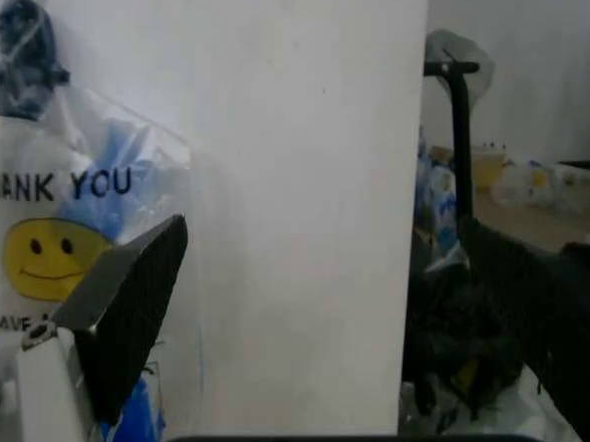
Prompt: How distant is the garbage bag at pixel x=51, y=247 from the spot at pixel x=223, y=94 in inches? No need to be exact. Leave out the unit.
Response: 10

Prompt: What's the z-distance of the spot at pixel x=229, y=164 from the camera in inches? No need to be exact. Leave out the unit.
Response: 18

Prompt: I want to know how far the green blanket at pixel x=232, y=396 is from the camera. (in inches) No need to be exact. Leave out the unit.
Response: No green blanket visible

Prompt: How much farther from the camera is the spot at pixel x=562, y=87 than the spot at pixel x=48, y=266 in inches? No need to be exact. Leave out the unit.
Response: 71

